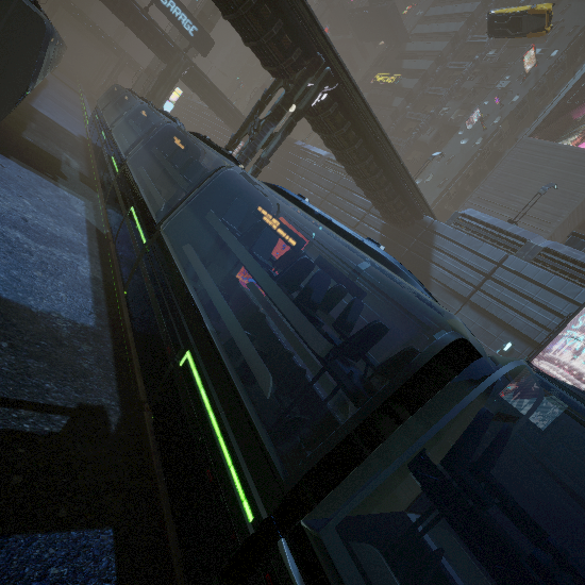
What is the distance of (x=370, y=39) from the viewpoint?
5944cm

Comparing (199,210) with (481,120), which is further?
(481,120)

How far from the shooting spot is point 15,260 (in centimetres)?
993

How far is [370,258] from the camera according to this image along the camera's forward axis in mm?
5826

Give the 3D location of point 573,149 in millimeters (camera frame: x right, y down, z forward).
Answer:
(26185, -13234, 31627)

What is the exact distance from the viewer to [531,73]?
39829 millimetres

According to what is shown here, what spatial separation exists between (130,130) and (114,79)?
76689 mm

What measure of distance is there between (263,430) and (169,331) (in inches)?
137

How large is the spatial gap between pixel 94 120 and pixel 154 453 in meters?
32.8

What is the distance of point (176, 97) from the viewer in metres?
41.0

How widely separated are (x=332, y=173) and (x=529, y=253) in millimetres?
20354

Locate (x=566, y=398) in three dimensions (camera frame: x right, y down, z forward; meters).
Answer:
(2.90, 1.12, 3.49)

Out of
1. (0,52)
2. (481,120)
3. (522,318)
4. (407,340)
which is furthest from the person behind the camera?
(481,120)

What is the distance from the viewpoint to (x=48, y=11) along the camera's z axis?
234 ft

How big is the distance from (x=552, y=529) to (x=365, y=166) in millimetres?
20812

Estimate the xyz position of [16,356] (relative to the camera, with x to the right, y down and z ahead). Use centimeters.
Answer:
(-572, 135, 714)

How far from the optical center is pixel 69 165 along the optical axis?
22.1m

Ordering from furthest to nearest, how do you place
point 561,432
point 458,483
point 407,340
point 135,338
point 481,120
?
point 481,120
point 407,340
point 561,432
point 135,338
point 458,483

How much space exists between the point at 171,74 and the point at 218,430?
48059 millimetres

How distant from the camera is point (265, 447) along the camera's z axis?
423 cm

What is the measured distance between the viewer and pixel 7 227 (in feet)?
36.6

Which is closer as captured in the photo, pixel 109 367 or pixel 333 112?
pixel 109 367

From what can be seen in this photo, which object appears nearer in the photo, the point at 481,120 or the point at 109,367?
the point at 109,367
